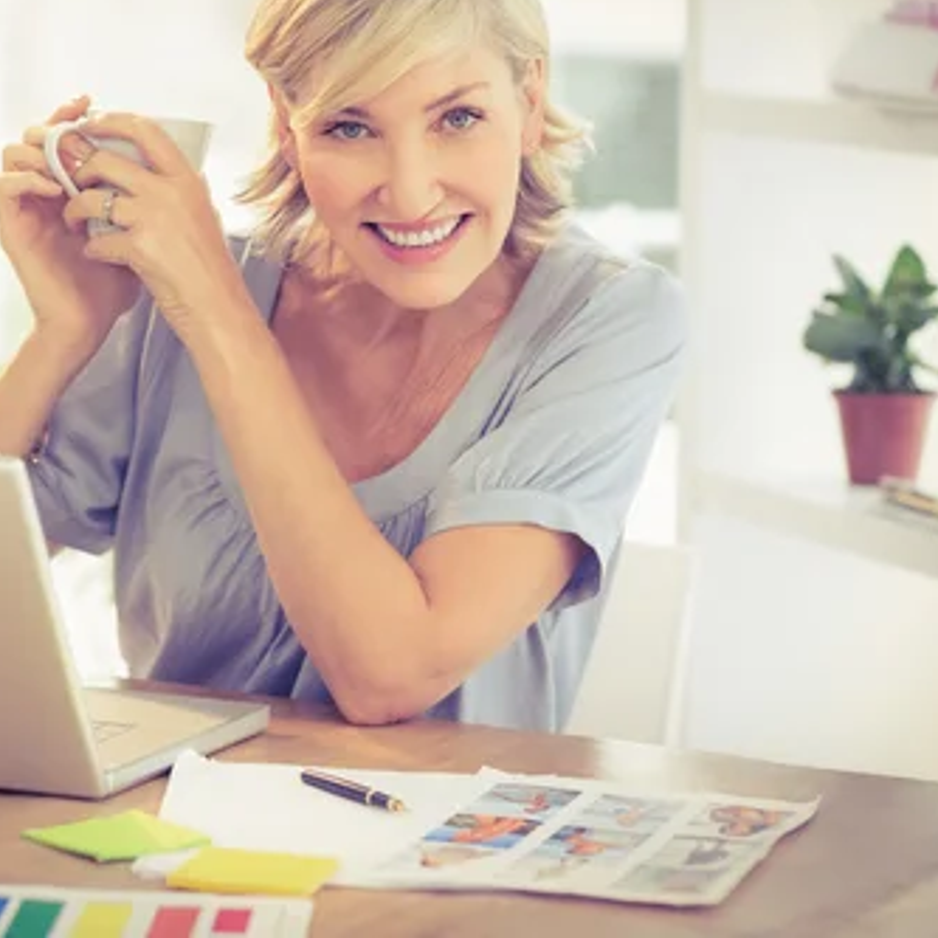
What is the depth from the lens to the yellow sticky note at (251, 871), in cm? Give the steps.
Opposite edges: (175, 867), (330, 879)
True span across the view ~ 6.9 cm
Apparent span = sqrt((330 - 175)**2 + (879 - 867)**2) = 155 px
Focal length ~ 4060 px
Distance from the camera = focal length * true span / apparent span = 4060 * 6.9 / 155 = 180.7 cm
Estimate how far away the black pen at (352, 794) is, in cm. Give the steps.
Opposite edges: (300, 773), (404, 808)
True span across the view ~ 5.2 cm
Apparent span = sqrt((404 - 300)**2 + (808 - 773)**2) = 110 px
Distance from the camera = focal length * true span / apparent span = 4060 * 5.2 / 110 = 191.9 cm
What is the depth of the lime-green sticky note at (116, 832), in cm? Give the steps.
Opposite edges: (23, 834), (208, 843)
True span across the view ~ 8.4 cm
Apparent span = sqrt((208 - 23)**2 + (843 - 834)**2) = 185 px
Distance from the camera = focal length * true span / apparent span = 4060 * 8.4 / 185 = 184.3 cm
